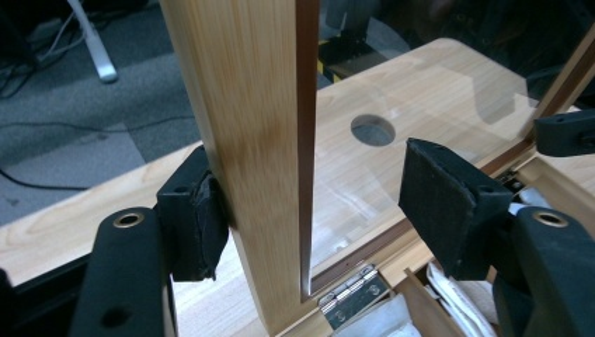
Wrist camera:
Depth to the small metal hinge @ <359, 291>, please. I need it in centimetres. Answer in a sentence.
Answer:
The small metal hinge @ <359, 291> lies at roughly 16.0 centimetres from the camera.
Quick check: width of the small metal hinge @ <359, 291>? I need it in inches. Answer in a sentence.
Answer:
The physical width of the small metal hinge @ <359, 291> comes out to 0.6 inches.
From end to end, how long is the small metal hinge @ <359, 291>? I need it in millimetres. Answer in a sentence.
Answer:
From one end to the other, the small metal hinge @ <359, 291> is roughly 36 millimetres.
